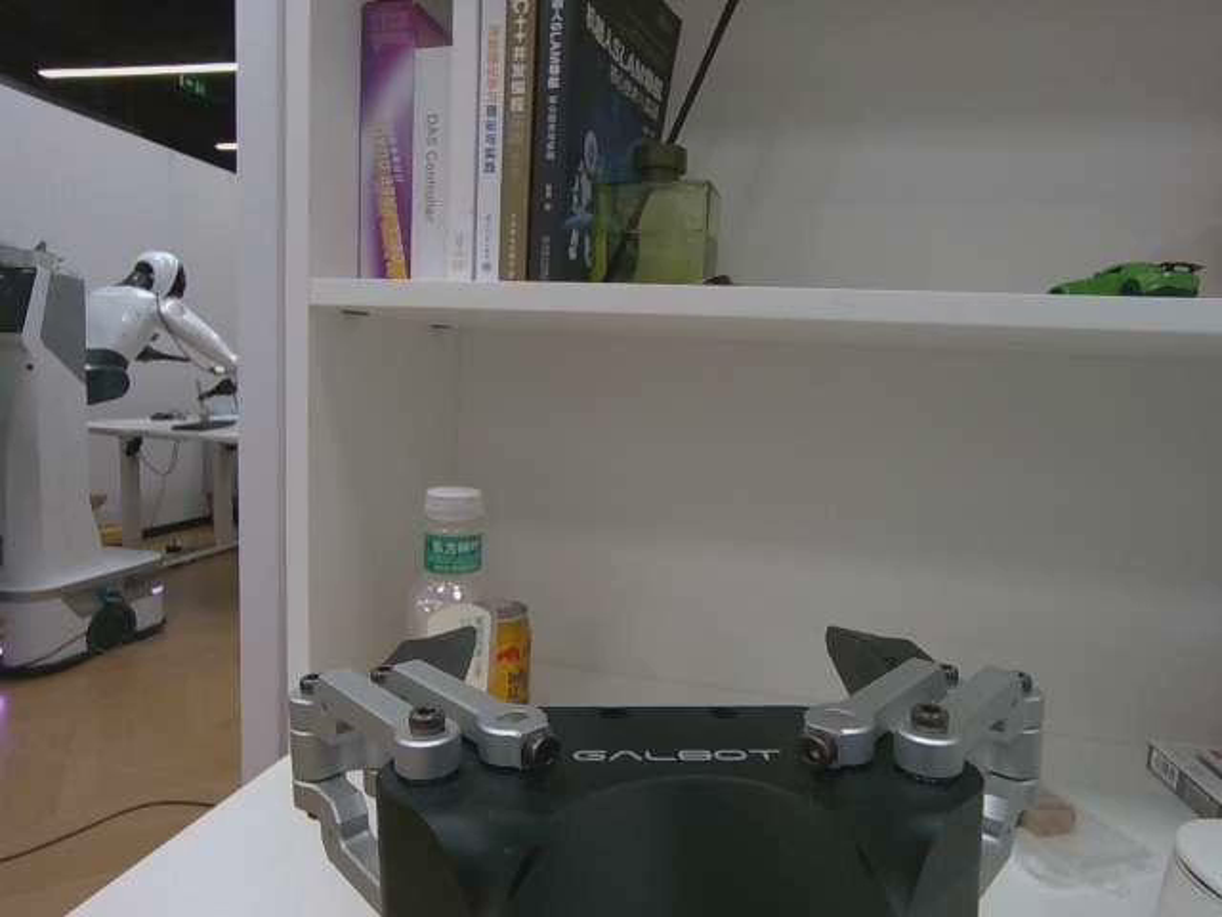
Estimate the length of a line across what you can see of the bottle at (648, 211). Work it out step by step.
Real size ≈ 9.4 cm
Edges: (595, 209), (719, 215)
Size in the image = √((719 - 595)² + (215 - 209)²) = 124 px
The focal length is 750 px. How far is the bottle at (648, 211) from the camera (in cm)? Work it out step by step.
Distance = focal length × real size / size in the image = 750 × 9.4 / 124 = 56.9 cm
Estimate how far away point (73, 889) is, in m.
1.464
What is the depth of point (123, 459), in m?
3.375
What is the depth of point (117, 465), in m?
3.820
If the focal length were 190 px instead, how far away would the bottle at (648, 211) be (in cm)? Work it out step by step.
Distance = focal length × real size / size in the image = 190 × 9.4 / 124 = 14.4 cm
